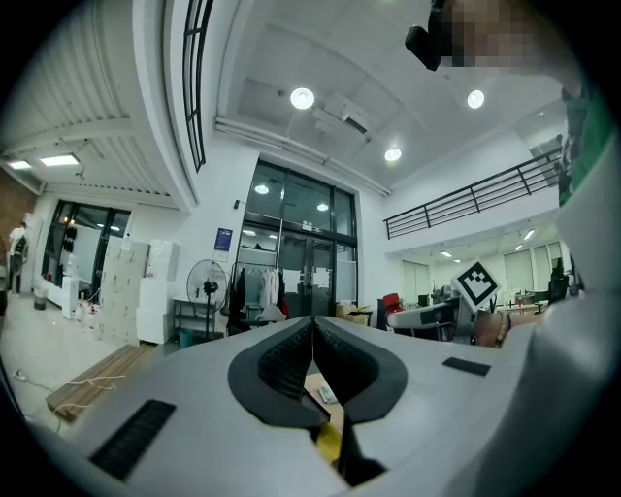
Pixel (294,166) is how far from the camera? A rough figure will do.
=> 4.4 m.
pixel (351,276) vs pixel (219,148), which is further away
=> Pixel (351,276).
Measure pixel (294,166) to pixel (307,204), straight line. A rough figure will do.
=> 1.3 m.
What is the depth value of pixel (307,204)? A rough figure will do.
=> 4.7 m.
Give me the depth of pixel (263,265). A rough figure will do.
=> 3.3 m.
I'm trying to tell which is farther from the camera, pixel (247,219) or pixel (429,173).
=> Pixel (429,173).
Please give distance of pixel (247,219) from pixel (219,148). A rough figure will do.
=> 2.2 m.
